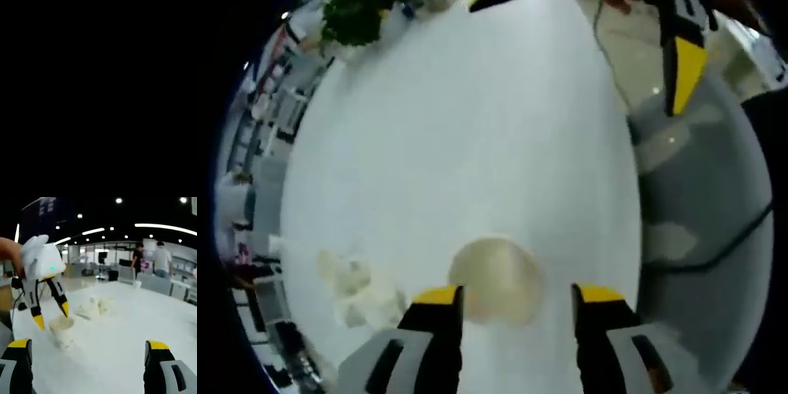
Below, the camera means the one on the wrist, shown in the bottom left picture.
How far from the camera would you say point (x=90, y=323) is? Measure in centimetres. The camera is 42.3 centimetres from point (x=90, y=323).
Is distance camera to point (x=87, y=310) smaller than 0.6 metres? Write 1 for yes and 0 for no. 1
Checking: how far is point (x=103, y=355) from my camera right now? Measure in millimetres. Estimated at 266 millimetres.
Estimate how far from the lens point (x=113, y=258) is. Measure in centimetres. Close to 573.4 centimetres.
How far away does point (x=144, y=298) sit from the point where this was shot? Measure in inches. The depth is 30.5 inches.
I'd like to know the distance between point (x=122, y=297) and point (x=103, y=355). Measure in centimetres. Around 53.8 centimetres, point to point.
